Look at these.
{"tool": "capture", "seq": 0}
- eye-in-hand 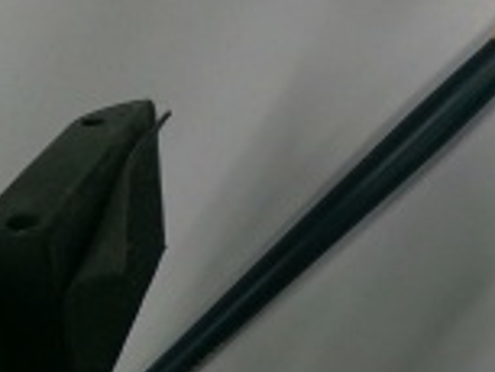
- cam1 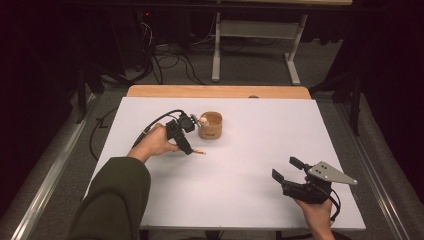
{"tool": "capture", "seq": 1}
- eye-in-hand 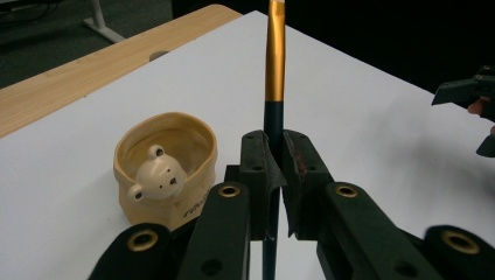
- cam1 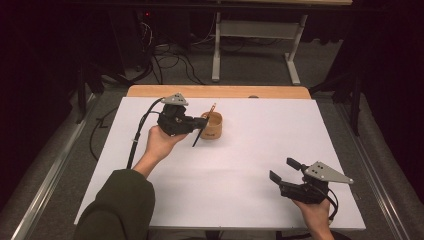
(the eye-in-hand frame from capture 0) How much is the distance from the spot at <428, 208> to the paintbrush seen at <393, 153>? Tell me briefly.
About 1.3 centimetres apart.

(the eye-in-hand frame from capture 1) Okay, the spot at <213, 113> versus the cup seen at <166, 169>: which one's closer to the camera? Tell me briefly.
The cup seen at <166, 169>, by the look of it.

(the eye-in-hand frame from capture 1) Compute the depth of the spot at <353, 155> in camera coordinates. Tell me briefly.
32.6 centimetres.

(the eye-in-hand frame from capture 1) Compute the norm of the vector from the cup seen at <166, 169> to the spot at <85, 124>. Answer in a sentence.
That's roughly 19.2 centimetres.

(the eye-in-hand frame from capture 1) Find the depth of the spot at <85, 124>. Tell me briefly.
Maybe 28.5 centimetres.

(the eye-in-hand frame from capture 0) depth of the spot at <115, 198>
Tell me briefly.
Close to 8.6 centimetres.

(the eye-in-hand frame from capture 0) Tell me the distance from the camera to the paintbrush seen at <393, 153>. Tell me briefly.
Estimated at 12.0 centimetres.

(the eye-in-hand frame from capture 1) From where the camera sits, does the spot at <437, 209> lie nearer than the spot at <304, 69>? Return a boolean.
true

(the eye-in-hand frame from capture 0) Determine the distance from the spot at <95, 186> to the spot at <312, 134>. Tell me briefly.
Around 5.3 centimetres.

